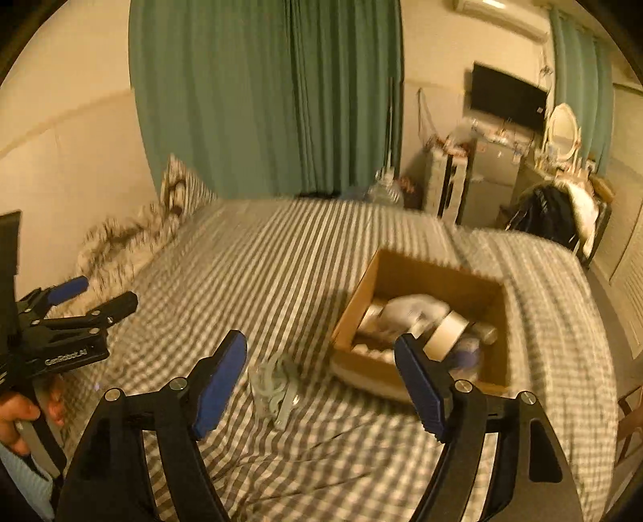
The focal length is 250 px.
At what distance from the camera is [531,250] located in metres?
0.485

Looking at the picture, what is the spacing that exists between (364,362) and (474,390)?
0.193 meters

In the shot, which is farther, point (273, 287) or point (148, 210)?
point (148, 210)

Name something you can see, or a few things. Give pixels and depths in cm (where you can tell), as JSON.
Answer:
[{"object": "cardboard box", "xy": [361, 297]}, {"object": "fridge", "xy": [490, 177], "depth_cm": 141.2}, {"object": "tape roll", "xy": [445, 335], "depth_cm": 28.1}, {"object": "wall TV", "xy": [508, 100]}]

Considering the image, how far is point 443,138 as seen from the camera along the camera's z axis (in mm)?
1671

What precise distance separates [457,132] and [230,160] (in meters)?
1.715

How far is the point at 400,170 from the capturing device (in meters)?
2.001

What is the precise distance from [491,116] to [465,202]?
33.14 inches

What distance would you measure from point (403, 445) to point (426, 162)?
1.956m

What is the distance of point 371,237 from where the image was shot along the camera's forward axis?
1.819 feet

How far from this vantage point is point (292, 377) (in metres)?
0.328

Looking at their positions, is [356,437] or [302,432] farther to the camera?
[302,432]

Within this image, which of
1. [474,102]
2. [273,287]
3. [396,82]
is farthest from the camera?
[396,82]

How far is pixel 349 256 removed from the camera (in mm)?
517

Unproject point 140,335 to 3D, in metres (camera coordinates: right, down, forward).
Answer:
(-0.337, 0.124, 0.360)

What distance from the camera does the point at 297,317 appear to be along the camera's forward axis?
42.9 cm

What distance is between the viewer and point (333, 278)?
0.478 metres

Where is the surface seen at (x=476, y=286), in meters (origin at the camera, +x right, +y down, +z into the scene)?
(0.240, 0.026, 0.331)
